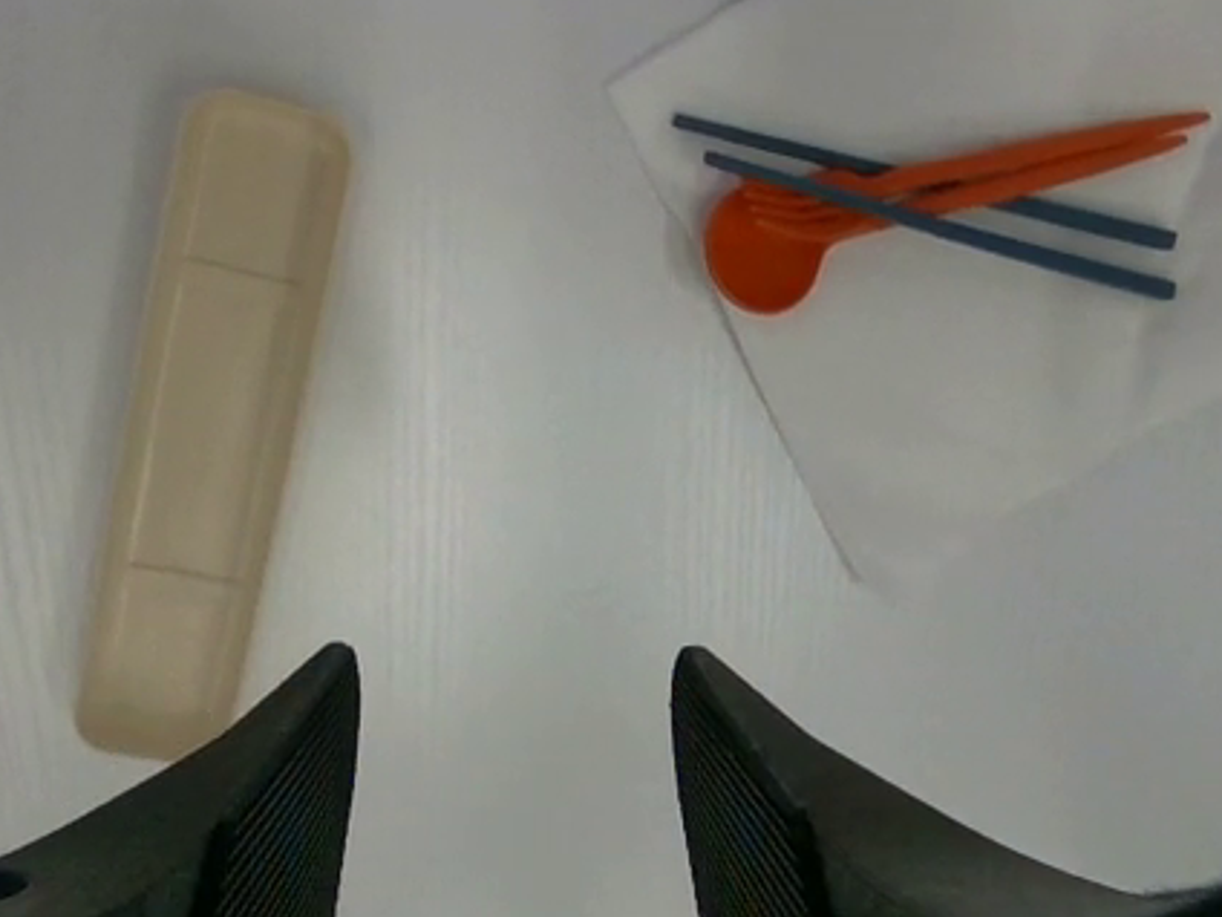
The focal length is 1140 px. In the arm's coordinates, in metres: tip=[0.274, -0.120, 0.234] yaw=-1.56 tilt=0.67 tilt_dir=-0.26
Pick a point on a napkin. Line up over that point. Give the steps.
Napkin: at (1056, 416)
Where the gripper would land: (372, 434)
Gap right in the image ≈ 0.244 m
Gap up in the image ≈ -0.001 m
Image right, in the arm's axes = (cos(yaw), sin(yaw)) = (cos(-1.56), sin(-1.56)) = (0.011, -1.000)
Image up, in the arm's axes = (-sin(yaw), cos(yaw)) = (1.000, 0.011)
Move = gap right × image right + gap up × image up = 0.244 × (0.011, -1.000) + (-0.001) × (1.000, 0.011) = (0.002, -0.244) m
Goal = tip + move = (0.274, -0.120) + (0.002, -0.244) = (0.276, -0.364) m
Distance to move = √(0.002² + (-0.244)²) = 0.244 m
Lined up before moving (within 0.02 m)? 0.244 ≥ 0.02, so no
